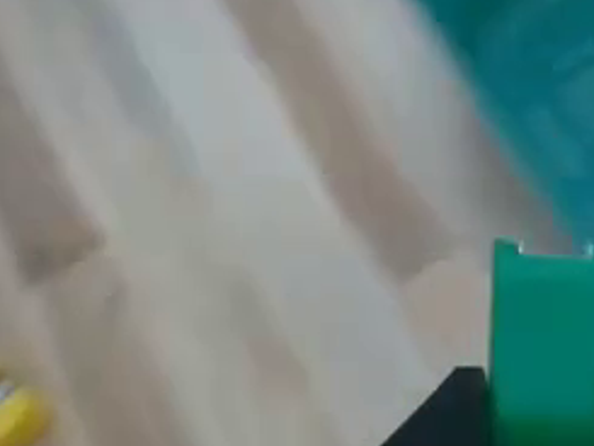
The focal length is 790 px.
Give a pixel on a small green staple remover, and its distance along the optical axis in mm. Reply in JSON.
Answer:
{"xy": [553, 386], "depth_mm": 94}

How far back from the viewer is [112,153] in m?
0.370

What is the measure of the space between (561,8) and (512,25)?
0.073ft

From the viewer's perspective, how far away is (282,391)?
0.304 meters

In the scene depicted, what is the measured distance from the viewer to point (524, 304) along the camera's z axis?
3.81 inches

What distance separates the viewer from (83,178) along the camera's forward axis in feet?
1.215

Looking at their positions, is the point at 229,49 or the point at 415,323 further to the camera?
the point at 229,49

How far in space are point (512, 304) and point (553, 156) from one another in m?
0.216

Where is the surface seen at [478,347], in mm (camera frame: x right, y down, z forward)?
(67, 46, 283)

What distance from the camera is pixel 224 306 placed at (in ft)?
1.066

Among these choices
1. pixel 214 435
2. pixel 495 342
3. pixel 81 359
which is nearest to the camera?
pixel 495 342

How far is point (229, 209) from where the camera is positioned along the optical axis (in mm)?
340

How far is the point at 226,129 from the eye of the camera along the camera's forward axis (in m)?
0.355

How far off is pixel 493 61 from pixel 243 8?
0.397 feet

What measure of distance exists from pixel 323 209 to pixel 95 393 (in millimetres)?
115

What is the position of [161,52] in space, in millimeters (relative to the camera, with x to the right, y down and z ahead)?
(-58, -77, 382)

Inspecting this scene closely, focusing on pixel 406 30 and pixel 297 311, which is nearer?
pixel 297 311

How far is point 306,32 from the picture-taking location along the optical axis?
1.181 feet
